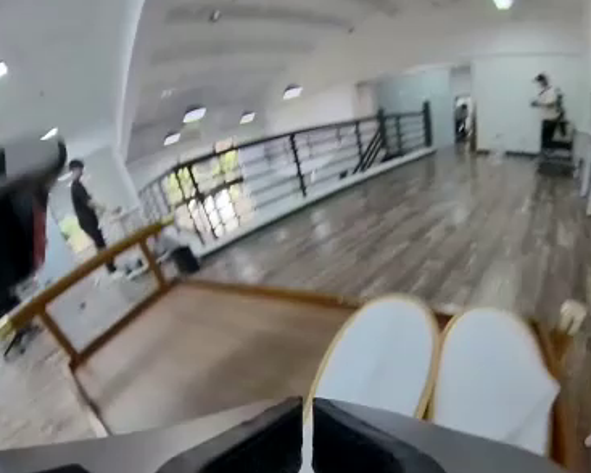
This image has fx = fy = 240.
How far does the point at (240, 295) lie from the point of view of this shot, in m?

The point at (240, 295) sits about 0.40 metres away.

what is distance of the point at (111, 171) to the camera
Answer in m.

Around 5.22 metres.

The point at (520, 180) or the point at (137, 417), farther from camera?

The point at (520, 180), I'd say.

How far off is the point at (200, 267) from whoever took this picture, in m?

About 2.43 metres from the camera.

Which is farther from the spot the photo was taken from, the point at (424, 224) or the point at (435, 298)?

I'd go with the point at (424, 224).

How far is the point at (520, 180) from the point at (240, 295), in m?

About 3.96 metres.

